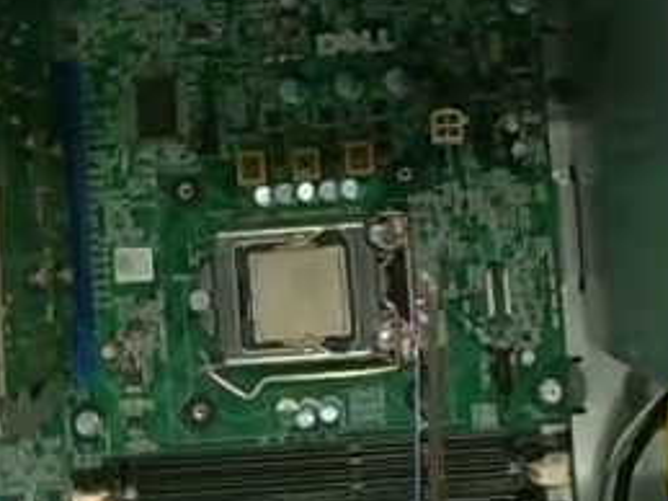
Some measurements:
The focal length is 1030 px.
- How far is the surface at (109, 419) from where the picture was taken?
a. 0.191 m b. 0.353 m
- b
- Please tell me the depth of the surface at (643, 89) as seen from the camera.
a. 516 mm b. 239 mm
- b
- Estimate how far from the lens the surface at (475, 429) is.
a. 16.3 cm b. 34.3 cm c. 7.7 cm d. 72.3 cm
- b
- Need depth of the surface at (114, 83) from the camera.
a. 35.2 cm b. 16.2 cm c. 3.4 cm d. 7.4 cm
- a
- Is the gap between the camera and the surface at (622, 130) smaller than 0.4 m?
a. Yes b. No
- a
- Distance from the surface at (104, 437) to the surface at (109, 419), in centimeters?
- 0.6 cm
